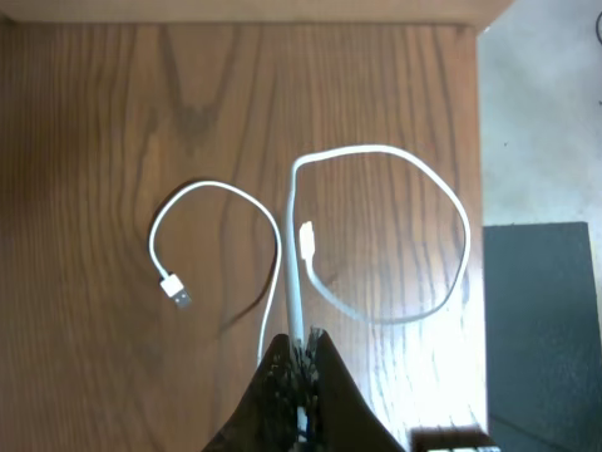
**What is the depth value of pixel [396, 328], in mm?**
Its depth is about 340mm.

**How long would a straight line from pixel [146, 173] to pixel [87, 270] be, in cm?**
Somewhere around 9.1cm.

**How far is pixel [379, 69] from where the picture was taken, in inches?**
It's about 13.5in away.

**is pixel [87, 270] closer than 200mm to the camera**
no

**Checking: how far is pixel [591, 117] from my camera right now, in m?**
The depth is 1.241m.

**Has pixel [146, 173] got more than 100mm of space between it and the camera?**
yes

